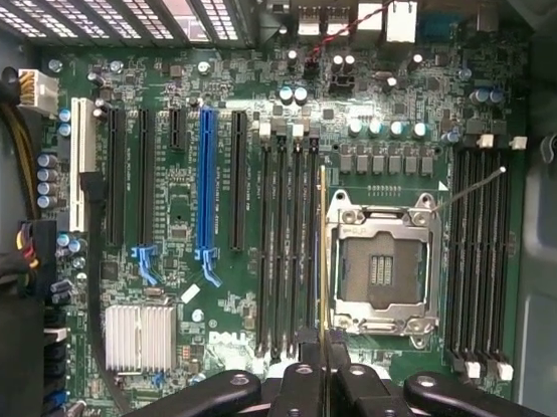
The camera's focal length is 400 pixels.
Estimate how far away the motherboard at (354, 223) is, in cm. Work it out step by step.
Physical span ≈ 30.5 cm
Edge pixels: (59, 243), (521, 212)
Apparent span = √((521 − 59)² + (243 − 212)²) = 463 px
Distance from the camera = focal length × physical span ÷ apparent span = 400 × 30.5 ÷ 463 = 26.3 cm
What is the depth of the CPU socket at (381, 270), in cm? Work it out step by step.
Physical span ≈ 8.3 cm
Edge pixels: (380, 333), (384, 207)
Apparent span = √((384 − 380)² + (333 − 207)²) = 126 px
Distance from the camera = focal length × physical span ÷ apparent span = 400 × 8.3 ÷ 126 = 26.3 cm
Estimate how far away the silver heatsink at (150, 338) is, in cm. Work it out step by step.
Physical span ≈ 4.6 cm
Edge pixels: (106, 338), (175, 338)
Apparent span = 175 − 106 = 69 px
Distance from the camera = focal length × physical span ÷ apparent span = 400 × 4.6 ÷ 69 = 26.7 cm
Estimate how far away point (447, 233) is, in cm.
26.0
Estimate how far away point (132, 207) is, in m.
0.266
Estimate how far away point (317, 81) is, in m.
0.260
